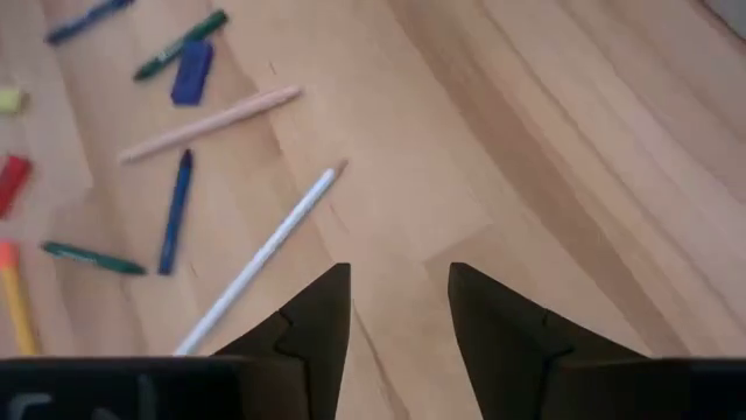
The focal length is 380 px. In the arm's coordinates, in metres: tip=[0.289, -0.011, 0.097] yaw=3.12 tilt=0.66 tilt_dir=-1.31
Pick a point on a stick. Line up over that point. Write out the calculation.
Stick: at (260, 103)
Where the gripper would land: (429, 295)
Error right in the image ~ -0.111 m
Error up in the image ~ 0.132 m
Image right, in the arm's axes = (cos(yaw), sin(yaw)) = (cos(3.12), sin(3.12)) = (-1.000, 0.022)
Image up, in the arm's axes = (-sin(yaw), cos(yaw)) = (-0.022, -1.000)
Move = error right * image right + error up * image up = -0.111 * (-1.000, 0.022) + 0.132 * (-0.022, -1.000) = (0.108, -0.134) m
Target = tip + move = (0.289, -0.011) + (0.108, -0.134) = (0.397, -0.145) m
Length of the move = sqrt(0.108**2 + (-0.134)**2) = 0.172 m
Already lined up (within 0.02 m)? 0.172 >= 0.02, so no
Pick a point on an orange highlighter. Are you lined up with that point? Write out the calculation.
Orange highlighter: at (27, 348)
Where the gripper would land: (429, 295)
Error right in the image ~ -0.274 m
Error up in the image ~ -0.033 m
Image right, in the arm's axes = (cos(yaw), sin(yaw)) = (cos(3.12), sin(3.12)) = (-1.000, 0.022)
Image up, in the arm's axes = (-sin(yaw), cos(yaw)) = (-0.022, -1.000)
Move = error right * image right + error up * image up = -0.274 * (-1.000, 0.022) + (-0.033) * (-0.022, -1.000) = (0.275, 0.027) m
Target = tip + move = (0.289, -0.011) + (0.275, 0.027) = (0.564, 0.016) m
Length of the move = sqrt(0.275**2 + 0.027**2) = 0.276 m
Lined up (within 0.02 m)? 0.276 >= 0.02, so no
